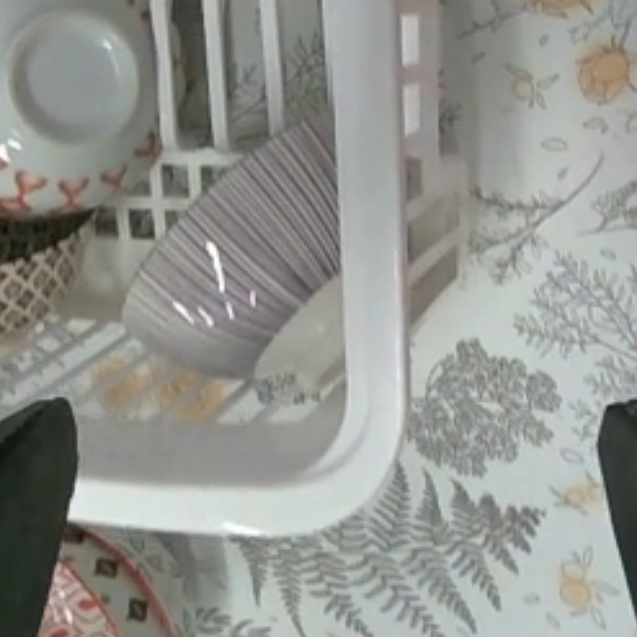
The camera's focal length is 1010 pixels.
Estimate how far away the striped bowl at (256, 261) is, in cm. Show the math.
Physical size ≈ 4.5 cm
Edges: (203, 197), (314, 293)
Size in the image = √((314 − 203)² + (293 − 197)²) = 147 px
Distance = focal length × physical size ÷ size in the image = 1010 × 4.5 ÷ 147 = 30.9 cm
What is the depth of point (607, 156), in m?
0.367
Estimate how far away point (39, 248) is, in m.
0.409
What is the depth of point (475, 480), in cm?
42.5
